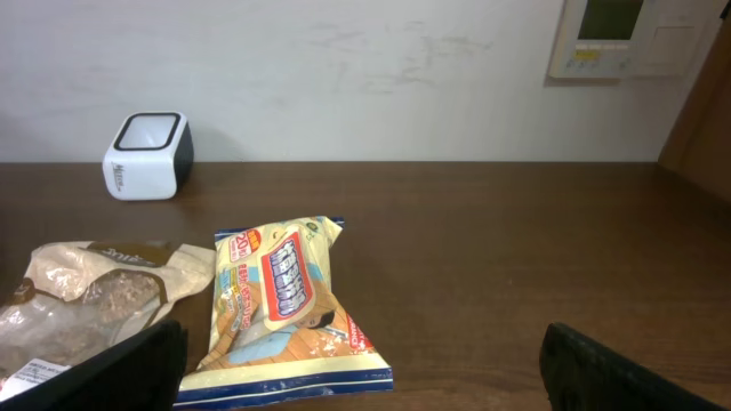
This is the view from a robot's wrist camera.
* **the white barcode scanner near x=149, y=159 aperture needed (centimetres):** 11.7
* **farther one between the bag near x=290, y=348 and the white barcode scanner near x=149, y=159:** white barcode scanner
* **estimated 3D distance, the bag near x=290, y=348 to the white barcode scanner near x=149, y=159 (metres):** 0.370
